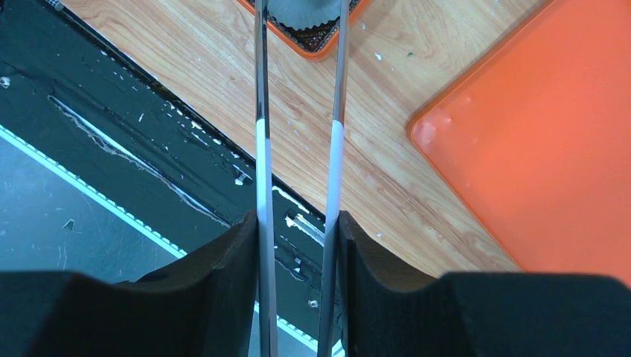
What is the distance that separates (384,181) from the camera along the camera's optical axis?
29.5 centimetres

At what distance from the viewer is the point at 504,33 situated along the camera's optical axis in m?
0.253

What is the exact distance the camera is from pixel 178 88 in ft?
0.914

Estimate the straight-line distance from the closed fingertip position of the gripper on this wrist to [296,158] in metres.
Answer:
0.149

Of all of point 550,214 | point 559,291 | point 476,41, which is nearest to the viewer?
point 559,291

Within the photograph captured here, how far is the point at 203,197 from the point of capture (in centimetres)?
30.9

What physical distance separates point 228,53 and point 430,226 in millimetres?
242

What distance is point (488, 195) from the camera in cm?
29.5

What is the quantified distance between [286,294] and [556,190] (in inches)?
10.91

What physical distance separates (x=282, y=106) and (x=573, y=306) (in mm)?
264

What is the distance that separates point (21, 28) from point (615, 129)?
0.513 m

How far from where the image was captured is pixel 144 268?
1.096 feet

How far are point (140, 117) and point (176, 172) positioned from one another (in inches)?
2.30

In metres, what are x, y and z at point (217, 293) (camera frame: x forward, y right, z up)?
(0.074, -0.022, -0.027)

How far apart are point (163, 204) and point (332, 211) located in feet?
0.751

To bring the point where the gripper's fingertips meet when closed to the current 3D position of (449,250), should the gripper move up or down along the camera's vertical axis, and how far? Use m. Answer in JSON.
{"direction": "down", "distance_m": 0.053}

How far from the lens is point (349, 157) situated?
0.953 feet

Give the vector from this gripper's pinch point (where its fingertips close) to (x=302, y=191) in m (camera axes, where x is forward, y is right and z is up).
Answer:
(0.154, -0.004, 0.005)

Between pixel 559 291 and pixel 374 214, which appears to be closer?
pixel 559 291

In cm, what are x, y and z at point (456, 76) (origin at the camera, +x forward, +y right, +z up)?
(26.5, 12.0, 8.3)

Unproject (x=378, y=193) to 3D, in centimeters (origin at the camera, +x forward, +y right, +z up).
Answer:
(29.9, 6.1, -1.6)

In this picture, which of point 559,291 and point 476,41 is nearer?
point 559,291

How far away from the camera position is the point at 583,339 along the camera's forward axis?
1.16 inches

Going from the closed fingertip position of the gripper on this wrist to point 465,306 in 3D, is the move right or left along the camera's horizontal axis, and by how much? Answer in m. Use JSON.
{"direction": "right", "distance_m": 0.021}

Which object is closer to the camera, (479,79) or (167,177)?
(479,79)

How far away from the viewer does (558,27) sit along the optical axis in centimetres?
25.0

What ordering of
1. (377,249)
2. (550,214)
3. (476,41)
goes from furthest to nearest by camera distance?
(550,214) → (476,41) → (377,249)
